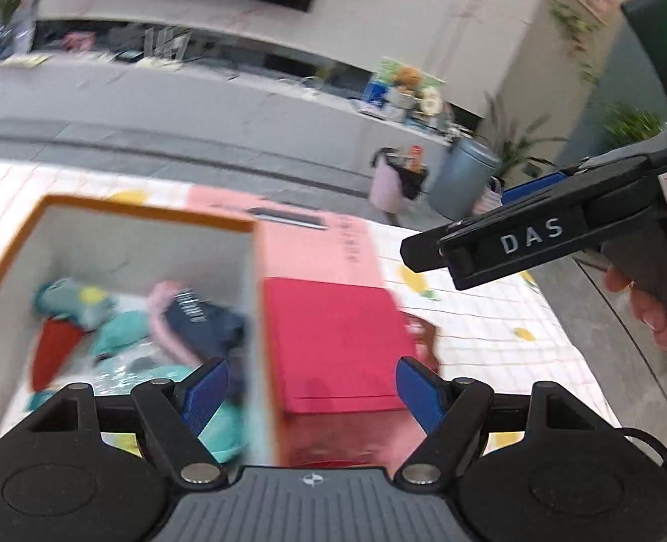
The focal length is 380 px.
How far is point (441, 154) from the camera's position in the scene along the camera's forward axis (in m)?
1.789

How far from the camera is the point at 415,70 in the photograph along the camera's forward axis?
1.698 meters

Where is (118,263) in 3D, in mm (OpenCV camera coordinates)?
(-215, -8, 337)

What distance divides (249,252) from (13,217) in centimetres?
33.7

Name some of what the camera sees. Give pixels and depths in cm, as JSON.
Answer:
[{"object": "red plush", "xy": [54, 346], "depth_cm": 25.5}, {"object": "orange-rimmed box", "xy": [149, 213], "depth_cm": 31.3}, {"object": "navy cap", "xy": [200, 321], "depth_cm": 31.9}, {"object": "green plush", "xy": [74, 298], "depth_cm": 28.4}]

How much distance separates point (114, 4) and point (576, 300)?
275.6 cm

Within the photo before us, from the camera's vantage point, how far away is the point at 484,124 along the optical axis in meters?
1.994

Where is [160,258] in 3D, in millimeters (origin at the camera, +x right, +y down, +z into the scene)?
(-168, -13, 344)

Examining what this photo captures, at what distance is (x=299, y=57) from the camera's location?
1627 millimetres

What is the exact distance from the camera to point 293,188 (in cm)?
149.0

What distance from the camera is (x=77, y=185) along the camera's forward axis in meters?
0.446

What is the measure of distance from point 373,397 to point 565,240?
169 millimetres

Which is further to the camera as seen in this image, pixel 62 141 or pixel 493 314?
pixel 62 141

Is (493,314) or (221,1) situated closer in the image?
(493,314)

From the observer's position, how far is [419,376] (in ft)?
0.388

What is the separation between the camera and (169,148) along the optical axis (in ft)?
4.652

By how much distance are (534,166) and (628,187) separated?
8.721ft

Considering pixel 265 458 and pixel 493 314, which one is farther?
pixel 493 314
